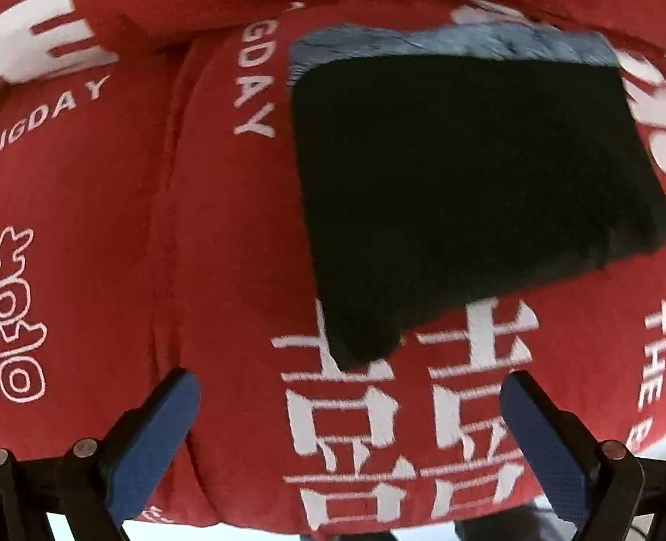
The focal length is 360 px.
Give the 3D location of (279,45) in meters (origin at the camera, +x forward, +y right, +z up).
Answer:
(0.265, -0.047, 0.192)

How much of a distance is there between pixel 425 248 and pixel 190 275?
0.546ft

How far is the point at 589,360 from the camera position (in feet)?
0.764

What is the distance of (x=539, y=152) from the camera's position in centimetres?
22.8

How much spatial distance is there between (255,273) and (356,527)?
0.231 meters

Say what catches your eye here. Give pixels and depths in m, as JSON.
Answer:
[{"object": "blue-grey patterned cloth", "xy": [451, 40], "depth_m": 0.237}, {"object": "red sofa seat cushion", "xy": [70, 231], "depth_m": 0.241}]

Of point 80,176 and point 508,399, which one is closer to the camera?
point 508,399

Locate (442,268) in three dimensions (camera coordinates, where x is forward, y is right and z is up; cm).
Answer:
(22.0, 6.9, 0.1)

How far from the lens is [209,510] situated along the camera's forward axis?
25.3cm

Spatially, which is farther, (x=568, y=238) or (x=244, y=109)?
(x=244, y=109)

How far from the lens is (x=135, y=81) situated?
10.40 inches

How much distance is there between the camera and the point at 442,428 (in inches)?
9.21

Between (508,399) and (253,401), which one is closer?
(508,399)

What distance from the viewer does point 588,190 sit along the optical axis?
216 mm

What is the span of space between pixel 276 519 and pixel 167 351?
17.4 cm

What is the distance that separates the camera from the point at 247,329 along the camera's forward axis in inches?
9.68

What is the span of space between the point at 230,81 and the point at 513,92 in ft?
0.762

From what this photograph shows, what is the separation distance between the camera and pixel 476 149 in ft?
0.758
